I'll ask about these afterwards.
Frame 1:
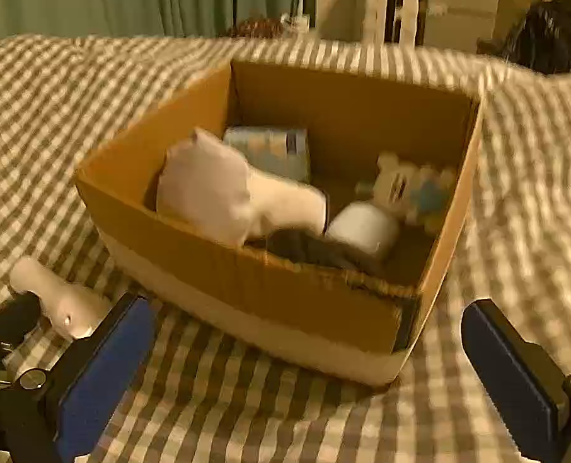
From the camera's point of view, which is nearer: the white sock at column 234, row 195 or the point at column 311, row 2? The nearer one is the white sock at column 234, row 195.
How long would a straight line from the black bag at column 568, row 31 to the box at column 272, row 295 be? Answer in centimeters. The distance is about 136.8 cm.
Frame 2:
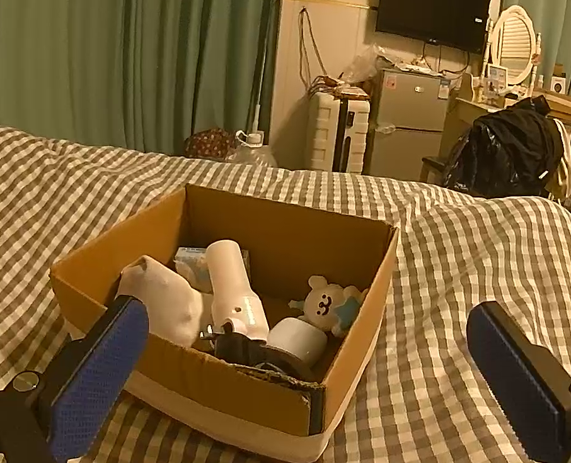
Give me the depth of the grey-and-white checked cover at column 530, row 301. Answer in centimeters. Looks like 31.7 cm.
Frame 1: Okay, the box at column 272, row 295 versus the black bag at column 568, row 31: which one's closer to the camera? Pretty sure it's the box.
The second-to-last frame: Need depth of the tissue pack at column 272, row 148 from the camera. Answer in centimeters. The depth is 32.0 cm.
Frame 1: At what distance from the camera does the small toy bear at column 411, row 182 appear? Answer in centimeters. Somewhere near 27.8 cm.
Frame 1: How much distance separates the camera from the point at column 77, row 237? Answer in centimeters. Maybe 31.0 cm.
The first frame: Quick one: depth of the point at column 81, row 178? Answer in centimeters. The camera is 21.2 cm from the point at column 81, row 178.
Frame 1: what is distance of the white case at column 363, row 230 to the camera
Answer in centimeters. 27.9 cm, roughly.
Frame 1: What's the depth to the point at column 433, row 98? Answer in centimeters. 25.6 cm.
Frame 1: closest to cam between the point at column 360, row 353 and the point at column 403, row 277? That's the point at column 360, row 353.
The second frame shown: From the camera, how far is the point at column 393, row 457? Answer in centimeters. 21.3 cm from the camera.
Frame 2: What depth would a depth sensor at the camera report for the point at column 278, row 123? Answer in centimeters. Approximately 229.7 cm.
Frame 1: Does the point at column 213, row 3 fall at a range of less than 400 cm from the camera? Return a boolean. true
